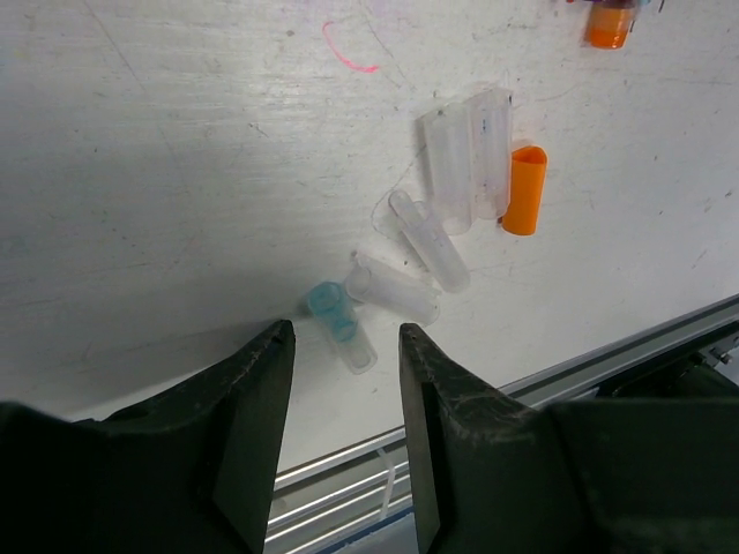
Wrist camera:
Which sits in front relative to the camera, the surface at column 191, row 252 or the surface at column 580, row 140? Answer in JSON. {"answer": "surface at column 191, row 252"}
Now find how far the surface at column 721, row 349 is from the surface at column 151, row 339. (in inches) Answer in JSON. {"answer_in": 19.8}
hey which is further back, the surface at column 528, row 239 or the surface at column 498, row 132
Answer in JSON. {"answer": "surface at column 528, row 239"}
